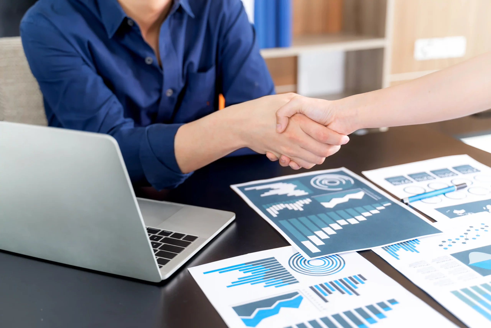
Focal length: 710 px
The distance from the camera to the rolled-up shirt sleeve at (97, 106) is 1.42 metres.
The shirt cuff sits 1.30 metres from the camera.
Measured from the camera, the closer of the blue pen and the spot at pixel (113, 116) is the blue pen.
